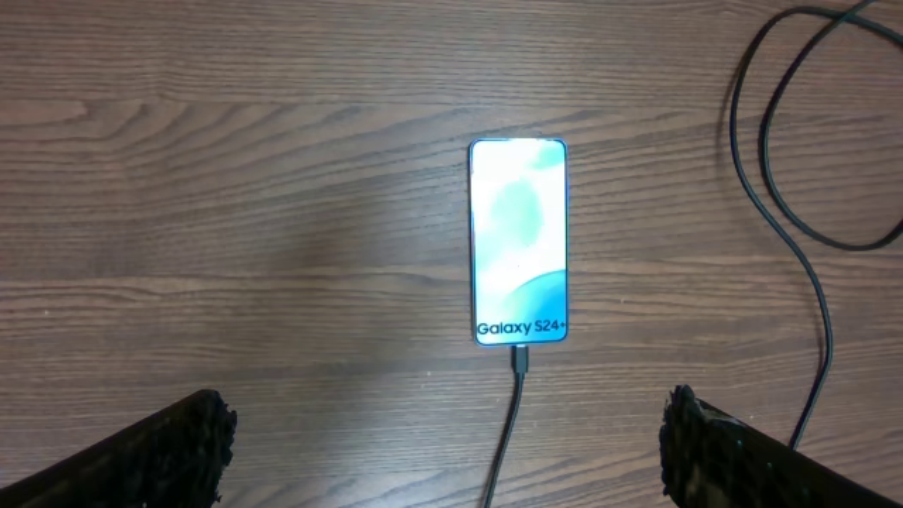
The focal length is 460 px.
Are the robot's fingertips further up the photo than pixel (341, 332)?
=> no
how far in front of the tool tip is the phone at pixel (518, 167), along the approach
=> about 269 mm
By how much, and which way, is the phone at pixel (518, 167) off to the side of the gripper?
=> right 49 mm
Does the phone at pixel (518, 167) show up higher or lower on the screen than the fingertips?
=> higher
